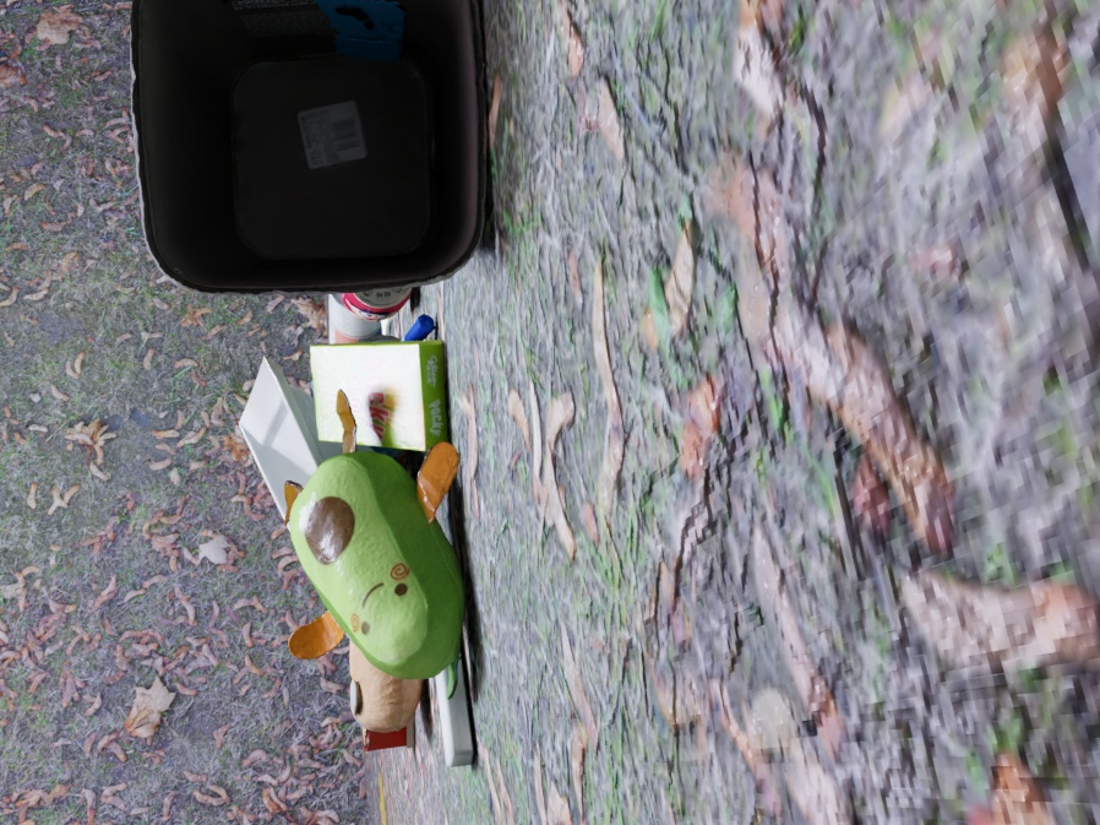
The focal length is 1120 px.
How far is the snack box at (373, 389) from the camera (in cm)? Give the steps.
Opposite edges: (312, 393), (446, 393)
Real size ≈ 11.1 cm
Size in the image = 446 − 312 = 134 px
Distance = focal length × real size / size in the image = 1120 × 11.1 / 134 = 92.8 cm
